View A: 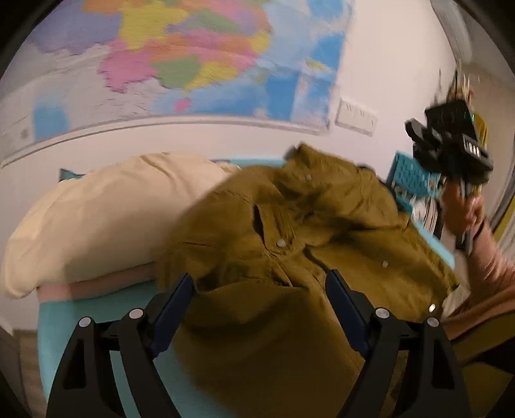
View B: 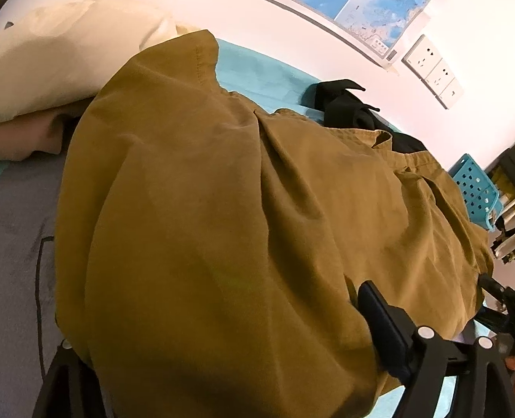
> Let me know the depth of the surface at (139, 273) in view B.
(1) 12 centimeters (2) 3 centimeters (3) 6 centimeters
3
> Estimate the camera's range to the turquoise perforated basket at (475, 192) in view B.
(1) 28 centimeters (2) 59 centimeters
2
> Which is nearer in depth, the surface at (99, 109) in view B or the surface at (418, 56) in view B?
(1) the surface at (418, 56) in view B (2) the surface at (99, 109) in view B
2
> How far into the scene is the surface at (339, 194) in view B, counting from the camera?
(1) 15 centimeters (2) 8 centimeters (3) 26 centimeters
1
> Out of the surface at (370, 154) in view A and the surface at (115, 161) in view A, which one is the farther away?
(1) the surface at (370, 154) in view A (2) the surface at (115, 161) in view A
1
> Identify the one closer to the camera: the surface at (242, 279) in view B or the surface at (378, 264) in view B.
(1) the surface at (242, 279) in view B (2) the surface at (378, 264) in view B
1
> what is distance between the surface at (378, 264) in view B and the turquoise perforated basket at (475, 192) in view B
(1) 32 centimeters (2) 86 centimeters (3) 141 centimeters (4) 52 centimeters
2
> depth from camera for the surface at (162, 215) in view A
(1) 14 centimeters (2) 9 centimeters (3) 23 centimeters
3
